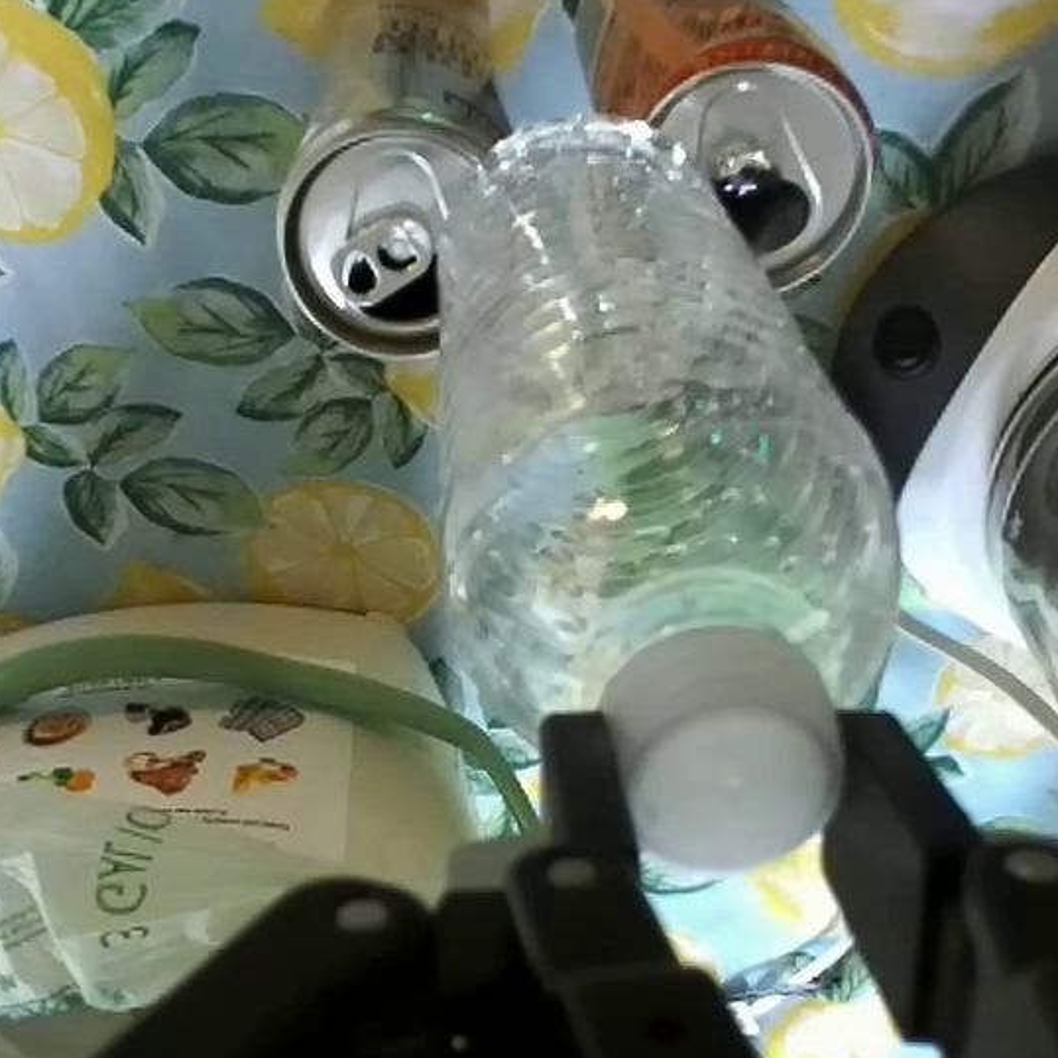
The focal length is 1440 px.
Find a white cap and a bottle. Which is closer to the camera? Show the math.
White cap: pixel (718, 708), depth ≈ 16.3 cm
Bottle: pixel (665, 488), depth ≈ 19.5 cm
Depths: 16.3 < 19.5
Answer: white cap
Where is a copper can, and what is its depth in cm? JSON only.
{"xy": [708, 65], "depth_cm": 30.5}
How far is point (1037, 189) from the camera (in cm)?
46.1
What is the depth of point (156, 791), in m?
0.455
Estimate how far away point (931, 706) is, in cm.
60.6
